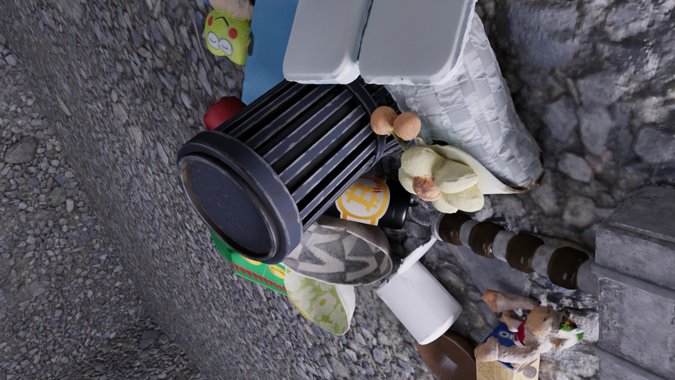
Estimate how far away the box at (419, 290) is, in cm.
62.7
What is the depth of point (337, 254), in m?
0.67
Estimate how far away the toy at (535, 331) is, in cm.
53.0
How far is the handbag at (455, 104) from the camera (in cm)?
43.6
